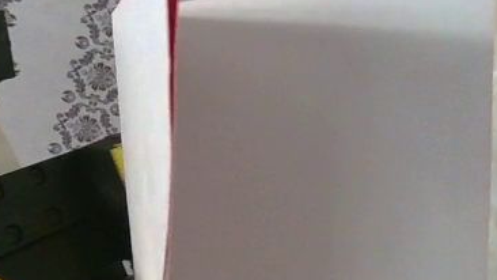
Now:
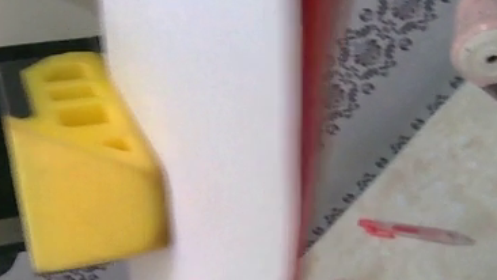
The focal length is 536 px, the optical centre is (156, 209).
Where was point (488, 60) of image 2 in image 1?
hidden
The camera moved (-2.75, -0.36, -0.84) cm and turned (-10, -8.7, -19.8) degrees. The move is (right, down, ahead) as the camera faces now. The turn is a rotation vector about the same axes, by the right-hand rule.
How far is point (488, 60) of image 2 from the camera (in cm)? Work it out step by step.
In image 1: hidden, so can't triangulate
Depth by eye: about 40.7 cm
